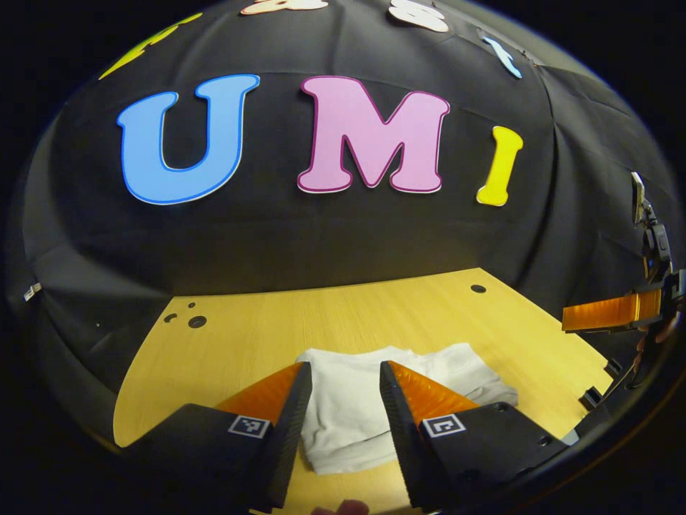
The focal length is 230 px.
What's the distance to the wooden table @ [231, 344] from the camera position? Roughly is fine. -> 43 cm
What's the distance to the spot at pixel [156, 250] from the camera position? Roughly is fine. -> 45 cm
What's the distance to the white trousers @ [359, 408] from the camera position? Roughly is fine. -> 28 cm
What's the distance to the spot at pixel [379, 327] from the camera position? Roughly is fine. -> 50 cm
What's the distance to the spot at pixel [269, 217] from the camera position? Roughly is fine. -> 48 cm
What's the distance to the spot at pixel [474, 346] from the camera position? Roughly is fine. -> 41 cm
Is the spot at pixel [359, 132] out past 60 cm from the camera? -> no
